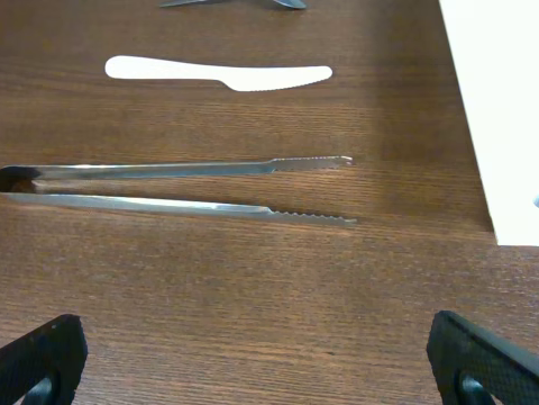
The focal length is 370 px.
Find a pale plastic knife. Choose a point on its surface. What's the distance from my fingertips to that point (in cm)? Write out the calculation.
Where the fingertips would meet: pixel (256, 332), depth ≈ 9.5 cm
Pale plastic knife: pixel (247, 79), depth ≈ 26.9 cm
Ahead = object depth − fingertip depth = 26.9 − 9.5 = 17.4 cm
Right of the fingertips ≈ -0.8 cm
Down from the fingertips ≈ -12.5 cm
Total distance = √(ahead² + right² + down²) = √(17.4² + (-0.8)² + (-12.5)²) = 21.4 cm
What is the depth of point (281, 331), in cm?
18.7
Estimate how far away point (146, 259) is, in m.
0.213
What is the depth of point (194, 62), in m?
0.283
